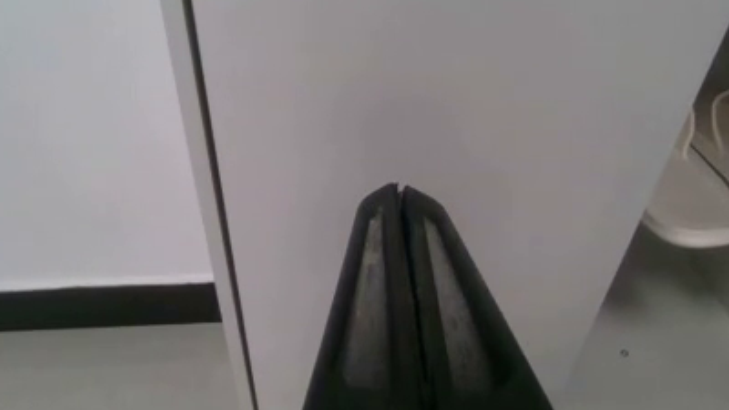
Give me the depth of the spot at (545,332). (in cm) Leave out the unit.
38.4
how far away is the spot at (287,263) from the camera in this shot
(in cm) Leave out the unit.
31.3
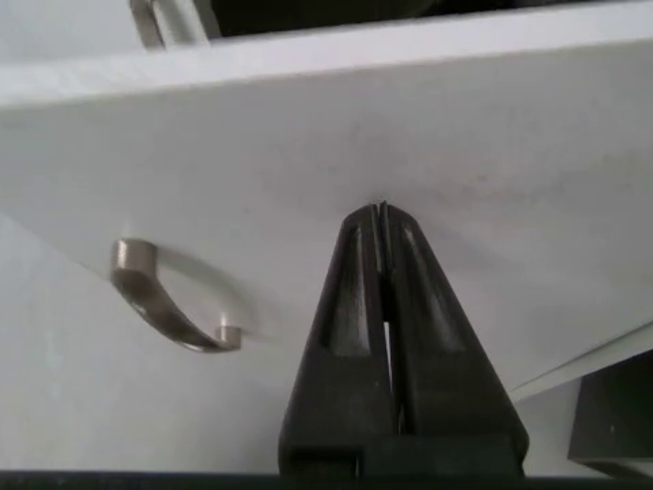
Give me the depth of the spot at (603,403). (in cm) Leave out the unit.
75.1
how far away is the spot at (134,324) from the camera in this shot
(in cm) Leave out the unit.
87.9
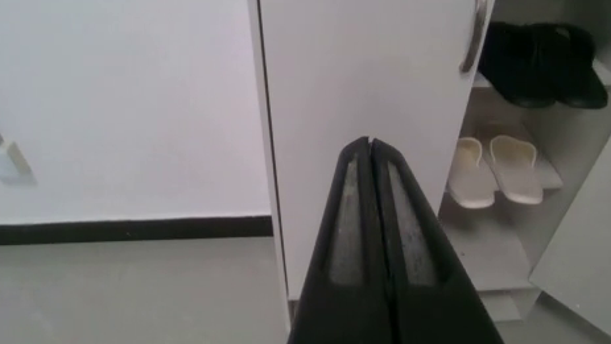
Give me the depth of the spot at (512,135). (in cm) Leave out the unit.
75.2
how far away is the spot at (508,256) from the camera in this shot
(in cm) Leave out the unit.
81.8
